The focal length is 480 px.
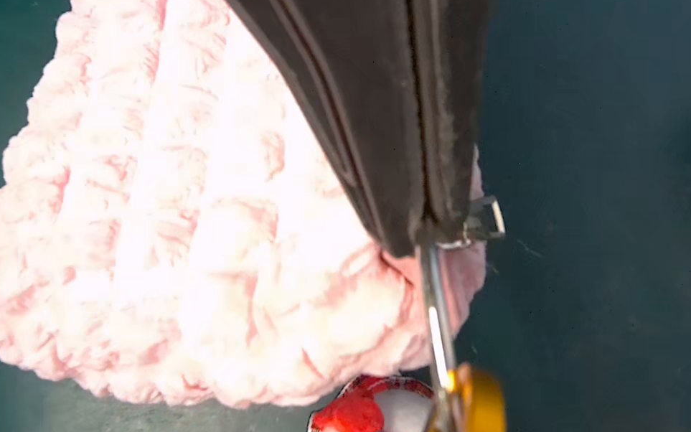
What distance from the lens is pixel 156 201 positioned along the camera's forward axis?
123 millimetres

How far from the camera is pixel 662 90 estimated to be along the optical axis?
24.9 cm

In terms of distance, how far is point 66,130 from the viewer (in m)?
0.14

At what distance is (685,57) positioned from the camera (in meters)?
0.25

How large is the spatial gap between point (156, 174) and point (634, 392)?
0.715 ft

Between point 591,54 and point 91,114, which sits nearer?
point 91,114

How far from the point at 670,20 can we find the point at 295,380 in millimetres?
288

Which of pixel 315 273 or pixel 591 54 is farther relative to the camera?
pixel 591 54

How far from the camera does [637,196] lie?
23.5 cm

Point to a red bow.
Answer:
[359,416]

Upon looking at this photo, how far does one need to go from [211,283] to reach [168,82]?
53mm

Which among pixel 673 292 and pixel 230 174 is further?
pixel 673 292

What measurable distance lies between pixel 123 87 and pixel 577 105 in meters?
0.22

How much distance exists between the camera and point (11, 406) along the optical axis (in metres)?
0.23

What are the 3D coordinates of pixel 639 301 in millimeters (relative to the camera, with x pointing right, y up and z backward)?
(144, -38, -223)

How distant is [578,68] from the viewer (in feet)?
0.84

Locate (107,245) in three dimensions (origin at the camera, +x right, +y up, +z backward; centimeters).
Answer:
(-5.8, -0.6, -12.6)

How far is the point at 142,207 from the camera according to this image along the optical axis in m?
0.12
